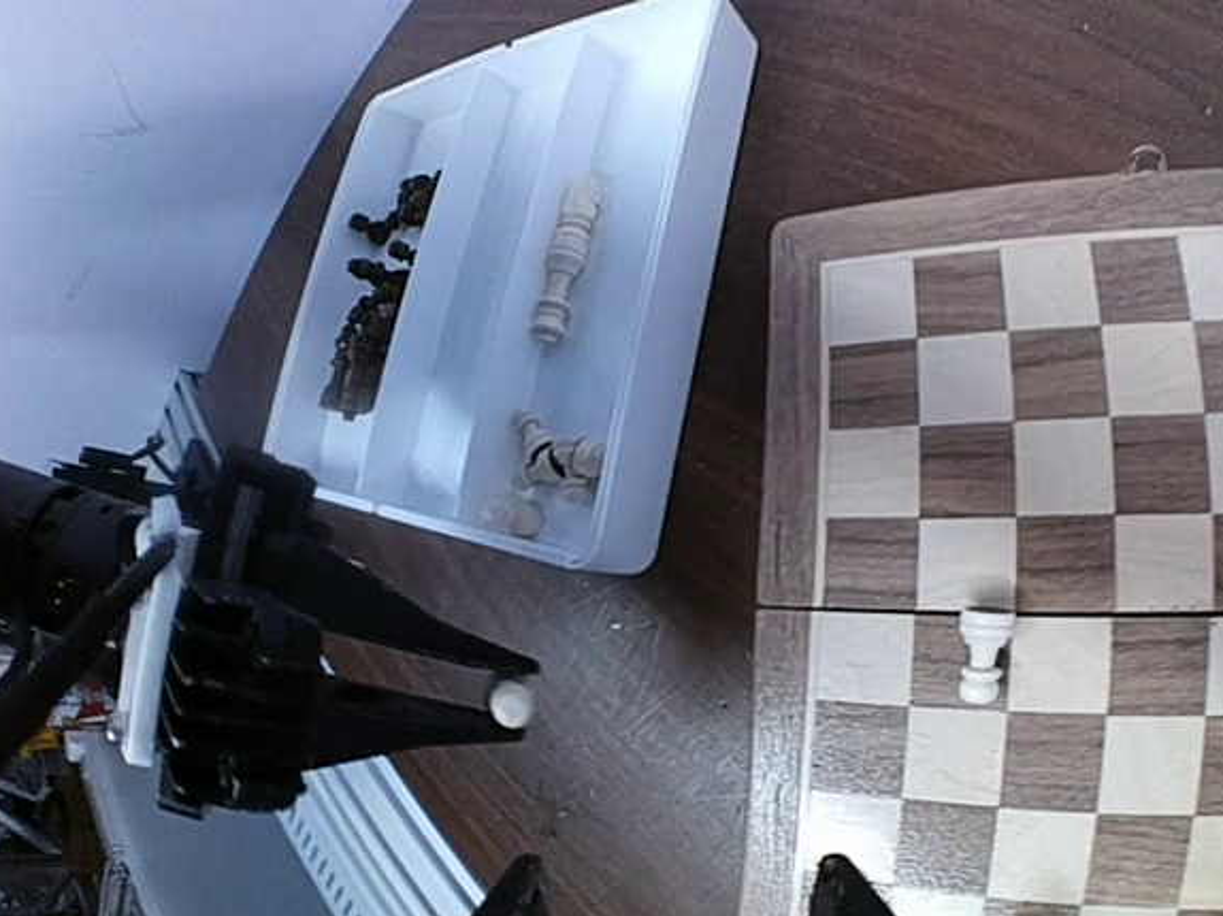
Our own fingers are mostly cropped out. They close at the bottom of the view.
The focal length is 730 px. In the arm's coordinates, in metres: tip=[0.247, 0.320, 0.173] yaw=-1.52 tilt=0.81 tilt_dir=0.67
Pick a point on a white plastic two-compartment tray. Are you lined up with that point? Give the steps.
White plastic two-compartment tray: pixel (627, 96)
Spot straight below the gripper: (910, 759)
Error right in the picture ≈ -0.111 m
Error up in the picture ≈ 0.315 m
Picture right, in the arm's axes = (cos(yaw), sin(yaw)) = (cos(-1.52), sin(-1.52)) = (0.051, -0.999)
Picture up, in the arm's axes = (-sin(yaw), cos(yaw)) = (0.999, 0.051)
Move = error right × picture right + error up × picture up = -0.111 × (0.051, -0.999) + 0.315 × (0.999, 0.051) = (0.309, 0.127) m
New position = tip + move = (0.247, 0.320) + (0.309, 0.127) = (0.556, 0.447) m
Length of the move = √(0.309² + 0.127²) = 0.334 m
Lined up (within 0.02 m)? 0.334 ≥ 0.02, so no
